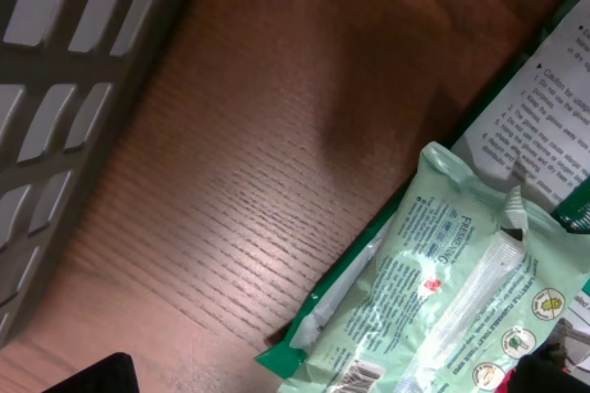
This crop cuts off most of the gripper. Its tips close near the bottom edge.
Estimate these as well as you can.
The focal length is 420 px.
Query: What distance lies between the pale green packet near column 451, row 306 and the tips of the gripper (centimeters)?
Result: approx 8.8 cm
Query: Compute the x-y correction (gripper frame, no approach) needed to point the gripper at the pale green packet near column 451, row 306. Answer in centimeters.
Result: right by 5.3 cm and down by 2.8 cm
